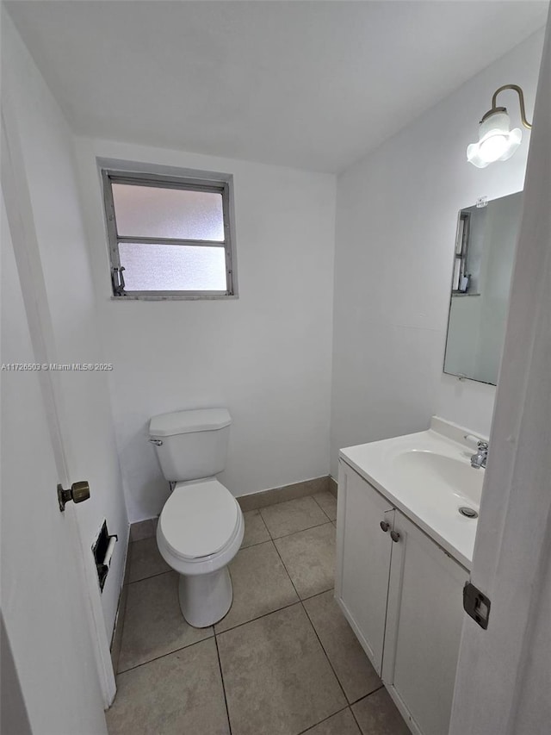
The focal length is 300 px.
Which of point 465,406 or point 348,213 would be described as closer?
point 465,406

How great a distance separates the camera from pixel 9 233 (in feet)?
1.76

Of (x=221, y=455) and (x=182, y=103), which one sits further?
(x=221, y=455)

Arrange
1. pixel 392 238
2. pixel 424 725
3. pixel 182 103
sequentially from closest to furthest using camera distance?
1. pixel 424 725
2. pixel 182 103
3. pixel 392 238

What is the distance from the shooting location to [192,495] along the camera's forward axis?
1.57 m

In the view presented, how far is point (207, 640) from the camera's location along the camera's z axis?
129 centimetres

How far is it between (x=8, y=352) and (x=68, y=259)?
30.6 inches

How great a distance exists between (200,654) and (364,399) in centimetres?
145

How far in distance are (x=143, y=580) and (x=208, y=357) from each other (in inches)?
50.0

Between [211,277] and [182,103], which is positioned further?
[211,277]

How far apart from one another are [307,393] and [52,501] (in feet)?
5.39

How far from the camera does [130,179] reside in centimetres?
159

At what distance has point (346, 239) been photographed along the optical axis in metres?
1.83

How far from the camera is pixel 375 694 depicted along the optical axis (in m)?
1.10

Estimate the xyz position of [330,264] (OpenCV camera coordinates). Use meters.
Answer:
(0.36, -0.68, 1.97)

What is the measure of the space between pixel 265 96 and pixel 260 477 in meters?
2.08

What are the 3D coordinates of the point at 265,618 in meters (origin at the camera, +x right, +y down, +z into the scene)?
(-0.05, 1.17, 1.38)

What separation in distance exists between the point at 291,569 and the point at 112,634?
2.83 ft

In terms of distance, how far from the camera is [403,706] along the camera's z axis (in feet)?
3.07

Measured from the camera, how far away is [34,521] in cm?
50

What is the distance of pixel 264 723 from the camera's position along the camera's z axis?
1029mm

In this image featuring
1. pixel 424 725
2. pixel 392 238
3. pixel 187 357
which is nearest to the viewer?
pixel 424 725

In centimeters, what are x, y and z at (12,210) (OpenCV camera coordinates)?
(-57, -34, 64)
